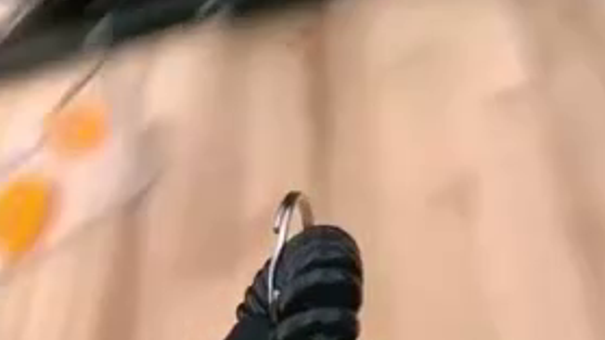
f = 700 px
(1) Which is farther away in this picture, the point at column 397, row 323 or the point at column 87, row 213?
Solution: the point at column 87, row 213
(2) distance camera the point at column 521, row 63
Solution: approx. 0.464 meters
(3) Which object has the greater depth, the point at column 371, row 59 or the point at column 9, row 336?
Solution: the point at column 371, row 59
